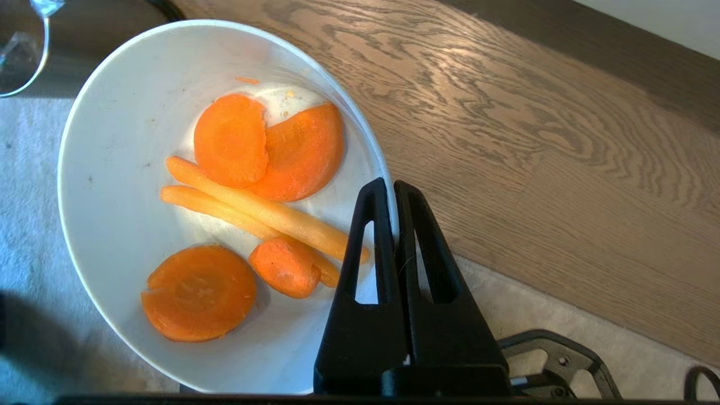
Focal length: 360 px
Question: How much extra distance from the camera does the spot at pixel (692, 352) have compared with the dish at (113, 186) in cm?
Answer: Approximately 62.7 cm.

Question: Say which is more distant from the camera: the spot at pixel (219, 183) or the spot at pixel (514, 324).
Answer: It's the spot at pixel (514, 324).

Question: Check the photo: how much farther is the spot at pixel (610, 338) than the spot at pixel (477, 72) in cm?
Answer: The gap is 10.9 cm.

Question: Find the distance between the spot at pixel (477, 72) and the dish at (113, 186). (in cm)
Answer: 66.1 cm

